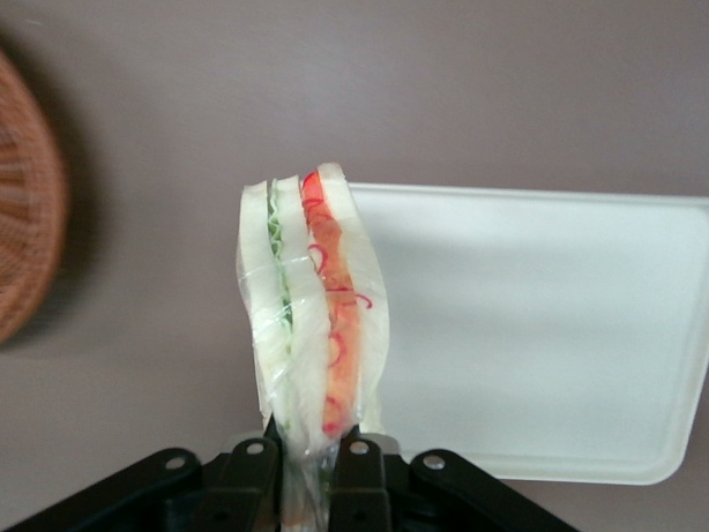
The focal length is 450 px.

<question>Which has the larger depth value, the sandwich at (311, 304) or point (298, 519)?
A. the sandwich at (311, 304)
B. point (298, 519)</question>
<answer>A</answer>
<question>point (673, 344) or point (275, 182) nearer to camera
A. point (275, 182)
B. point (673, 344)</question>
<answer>A</answer>
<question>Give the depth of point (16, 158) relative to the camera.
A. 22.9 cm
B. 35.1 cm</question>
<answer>B</answer>
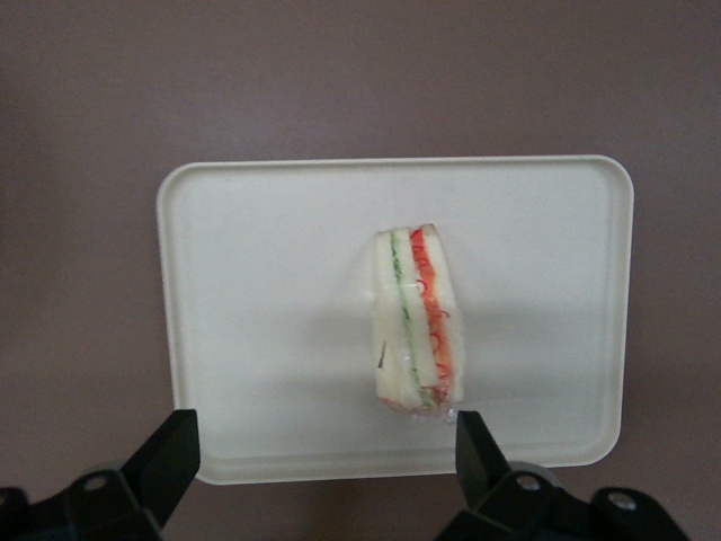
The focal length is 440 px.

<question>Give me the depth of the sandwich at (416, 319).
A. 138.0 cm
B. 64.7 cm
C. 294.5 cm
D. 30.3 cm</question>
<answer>D</answer>
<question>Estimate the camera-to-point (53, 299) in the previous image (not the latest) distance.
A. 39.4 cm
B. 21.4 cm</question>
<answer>A</answer>
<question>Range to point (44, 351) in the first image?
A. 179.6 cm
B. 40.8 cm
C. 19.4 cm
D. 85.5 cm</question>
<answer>B</answer>
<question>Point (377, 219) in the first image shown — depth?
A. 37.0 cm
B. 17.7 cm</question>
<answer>A</answer>
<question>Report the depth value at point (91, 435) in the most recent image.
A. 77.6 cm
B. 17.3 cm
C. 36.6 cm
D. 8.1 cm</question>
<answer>C</answer>
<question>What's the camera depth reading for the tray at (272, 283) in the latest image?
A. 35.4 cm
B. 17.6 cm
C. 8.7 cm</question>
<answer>A</answer>
